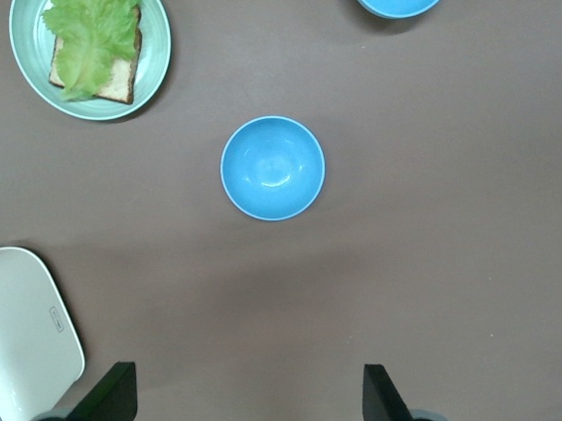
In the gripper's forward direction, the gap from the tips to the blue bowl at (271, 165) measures 38.7 centimetres.
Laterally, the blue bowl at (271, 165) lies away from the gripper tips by 0.3 centimetres right.
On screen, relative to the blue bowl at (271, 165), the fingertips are lower.
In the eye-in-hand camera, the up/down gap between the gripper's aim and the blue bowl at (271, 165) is 11.5 centimetres up.
